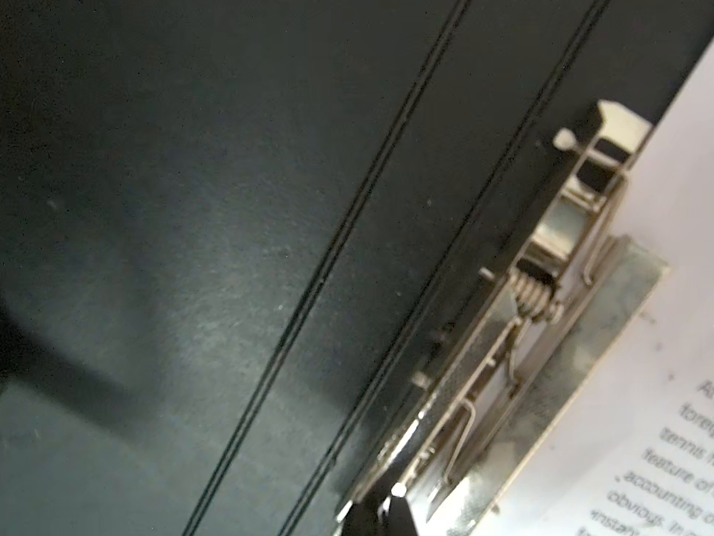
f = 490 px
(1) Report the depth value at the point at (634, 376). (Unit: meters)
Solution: 0.092
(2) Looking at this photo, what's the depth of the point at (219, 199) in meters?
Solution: 0.094
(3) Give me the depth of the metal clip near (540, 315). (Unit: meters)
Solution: 0.086
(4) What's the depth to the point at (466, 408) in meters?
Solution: 0.095
